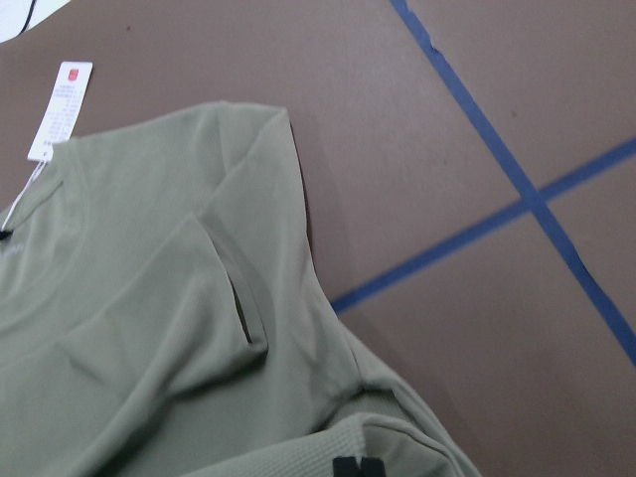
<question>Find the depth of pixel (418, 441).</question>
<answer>about 8.5 in</answer>
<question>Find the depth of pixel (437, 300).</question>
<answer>about 11.7 in</answer>
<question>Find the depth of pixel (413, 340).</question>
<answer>about 11.6 in</answer>
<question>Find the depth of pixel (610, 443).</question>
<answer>about 9.9 in</answer>
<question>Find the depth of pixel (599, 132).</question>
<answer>about 11.6 in</answer>
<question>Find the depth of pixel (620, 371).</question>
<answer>about 10.2 in</answer>
